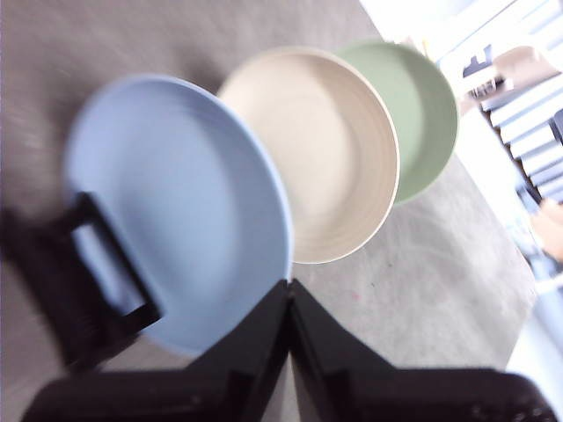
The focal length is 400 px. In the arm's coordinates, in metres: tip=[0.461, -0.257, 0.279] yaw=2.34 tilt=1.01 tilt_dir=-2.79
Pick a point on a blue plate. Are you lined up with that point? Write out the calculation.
Blue plate: at (176, 202)
Going straight down, the gripper lands at: (109, 391)
Gap right in the image ≈ 0.000 m
Gap up in the image ≈ 0.120 m
Image right, in the arm's axes = (cos(yaw), sin(yaw)) = (cos(2.34), sin(2.34)) = (-0.696, 0.718)
Image up, in the arm's axes = (-sin(yaw), cos(yaw)) = (-0.718, -0.696)
Move = gap right × image right + gap up × image up = 0.000 × (-0.696, 0.718) + 0.120 × (-0.718, -0.696) = (-0.086, -0.084) m
Goal = tip + move = (0.461, -0.257) + (-0.086, -0.084) = (0.375, -0.341) m
Length of the move = √((-0.086)² + (-0.084)²) = 0.120 m
Lined up (within 0.02 m)? 0.120 ≥ 0.02, so no
